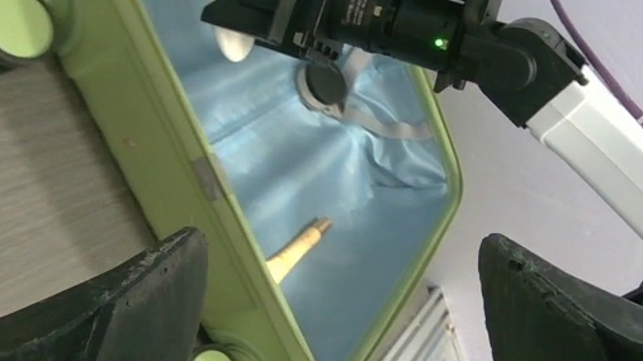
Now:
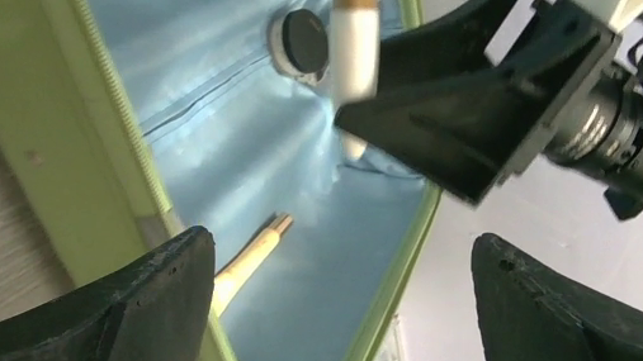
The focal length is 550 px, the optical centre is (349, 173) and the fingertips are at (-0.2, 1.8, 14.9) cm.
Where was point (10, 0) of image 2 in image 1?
[111, 36]
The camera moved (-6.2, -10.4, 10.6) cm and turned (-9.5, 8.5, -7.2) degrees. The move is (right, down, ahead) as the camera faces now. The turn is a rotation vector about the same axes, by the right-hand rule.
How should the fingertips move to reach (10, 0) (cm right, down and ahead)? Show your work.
In image 1: (111, 36)
Lens distortion: small
With the camera's turn undone = (111, 36) rotated by (9.5, -8.5, 7.2) degrees = (15, -122)
Disparity in y = -122 - 0 = -122 px
Pixels from centre = -122 - 173 = -295 px
Depth = (focal length · move down - pixels from centre · move ahead) / disparity = (550 · (-10.4) - (-295) · 10.6) / (-122) = (-5720 - (-3127)) / (-122) = -2593 / (-122) = 21.3 cm
Right of the camera = (x - centre x) · depth / focal length = (10 - 349) · 21.3 / 550 = -13.1 cm
Down from the camera = (y - centre y) · depth / focal length = (0 - 173) · 21.3 / 550 = -6.7 cm
From the fingertips = (right, down, depth) - fingertips = (-13.1, -6.7, 21.3) - (-0.2, 1.8, 14.9) = (-12.9, -8.5, 6.4) cm
Is that point where the fingertips would close? no
